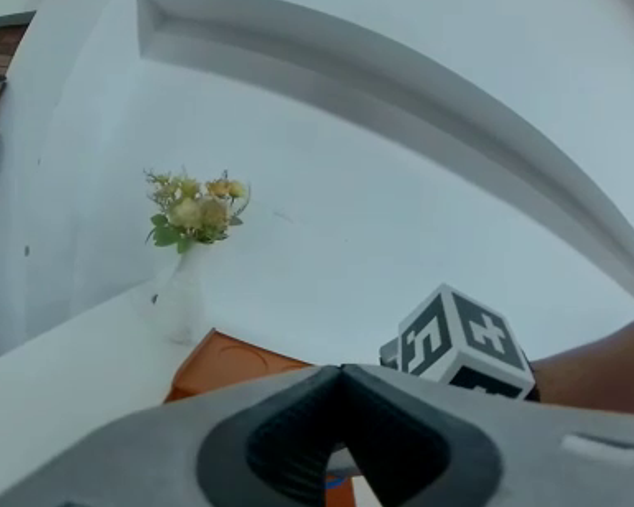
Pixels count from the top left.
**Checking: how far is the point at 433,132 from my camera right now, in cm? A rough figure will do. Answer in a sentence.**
I'd say 60cm.

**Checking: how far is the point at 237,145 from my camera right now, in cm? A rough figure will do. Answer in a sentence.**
I'd say 60cm.

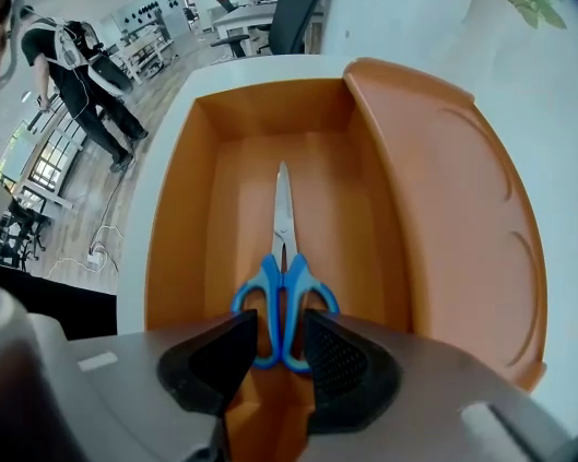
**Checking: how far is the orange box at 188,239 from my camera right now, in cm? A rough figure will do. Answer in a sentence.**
I'd say 10cm.

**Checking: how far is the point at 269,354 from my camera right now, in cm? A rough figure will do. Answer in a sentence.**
I'd say 10cm.

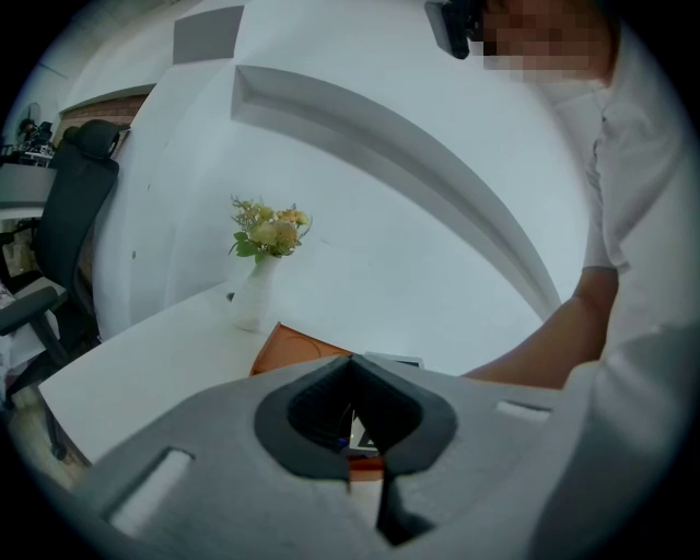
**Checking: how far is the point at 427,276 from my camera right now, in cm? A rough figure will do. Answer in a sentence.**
I'd say 66cm.

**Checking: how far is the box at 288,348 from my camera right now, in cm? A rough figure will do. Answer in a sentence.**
I'd say 30cm.

